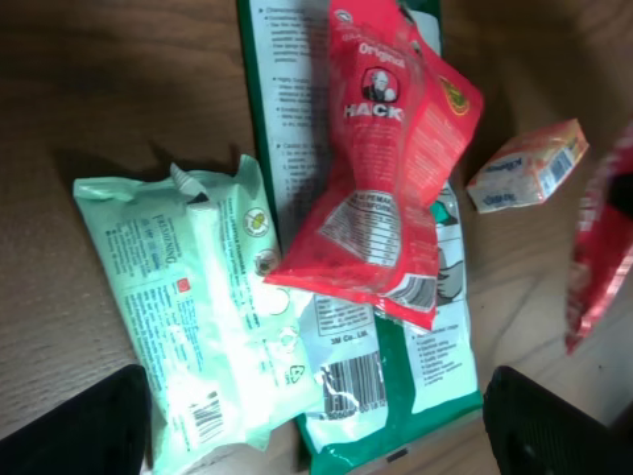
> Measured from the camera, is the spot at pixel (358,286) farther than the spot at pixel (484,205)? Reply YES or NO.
NO
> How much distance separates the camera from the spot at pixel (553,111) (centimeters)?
Looks like 37.5 cm.
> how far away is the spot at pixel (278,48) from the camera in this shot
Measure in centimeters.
The depth is 21.8 cm.
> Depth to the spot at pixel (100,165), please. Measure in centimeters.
It's roughly 18.2 cm from the lens.
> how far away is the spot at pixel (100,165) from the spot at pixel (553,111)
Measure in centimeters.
36.6 cm
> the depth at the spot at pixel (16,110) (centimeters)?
Its depth is about 16.6 cm.
